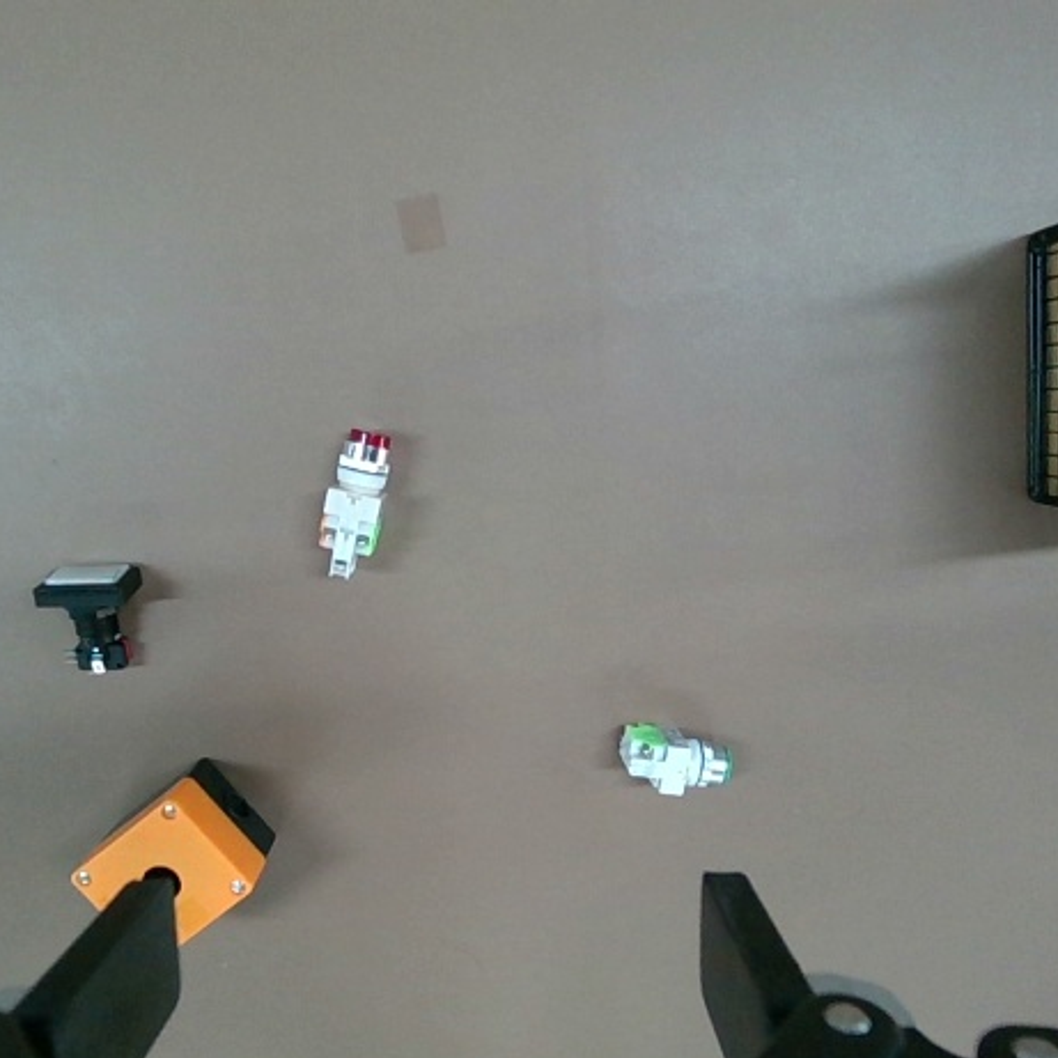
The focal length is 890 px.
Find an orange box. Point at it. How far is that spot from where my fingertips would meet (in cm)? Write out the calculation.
Where the fingertips would meet: at (444, 897), depth ≈ 16.4 cm
Orange box: at (177, 852), depth ≈ 49.5 cm
Forward = object depth - fingertip depth = 49.5 - 16.4 = 33.1 cm
Right of the fingertips ≈ -17.0 cm
Down from the fingertips ≈ 10.1 cm
Distance = √(forward² + right² + down²) = √(33.1² + (-17.0)² + 10.1²) = 38.6 cm
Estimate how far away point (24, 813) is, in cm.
55.6
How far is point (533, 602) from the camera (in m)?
0.539
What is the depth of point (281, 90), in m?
0.482
